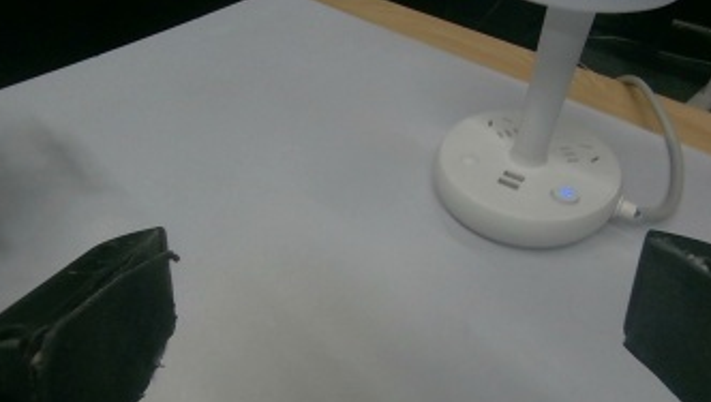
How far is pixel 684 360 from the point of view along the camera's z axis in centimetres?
7.4

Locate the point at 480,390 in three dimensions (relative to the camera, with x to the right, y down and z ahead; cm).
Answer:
(6.1, 9.3, 22.5)

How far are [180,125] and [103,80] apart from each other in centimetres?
12.6

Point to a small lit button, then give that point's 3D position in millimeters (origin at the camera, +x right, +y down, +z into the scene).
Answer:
(566, 193), at (126, -4, 279)

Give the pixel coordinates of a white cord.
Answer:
[675, 167]

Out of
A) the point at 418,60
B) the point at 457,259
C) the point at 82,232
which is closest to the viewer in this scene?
the point at 457,259

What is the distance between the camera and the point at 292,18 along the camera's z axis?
0.55m

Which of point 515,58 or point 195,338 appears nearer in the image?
point 195,338

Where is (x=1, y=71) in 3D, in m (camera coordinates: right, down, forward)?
(-0.427, -0.156, 0.558)

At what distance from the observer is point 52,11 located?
0.58 m

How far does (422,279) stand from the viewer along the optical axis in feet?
0.90

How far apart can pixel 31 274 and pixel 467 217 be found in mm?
274

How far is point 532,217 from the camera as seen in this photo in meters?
0.27

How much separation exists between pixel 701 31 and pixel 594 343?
2.11 metres

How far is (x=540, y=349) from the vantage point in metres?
0.24

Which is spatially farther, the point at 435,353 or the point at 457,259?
the point at 457,259

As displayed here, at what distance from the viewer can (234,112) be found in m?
0.41

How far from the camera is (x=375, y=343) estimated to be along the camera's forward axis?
0.806 feet

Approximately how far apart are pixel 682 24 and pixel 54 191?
2.32 meters
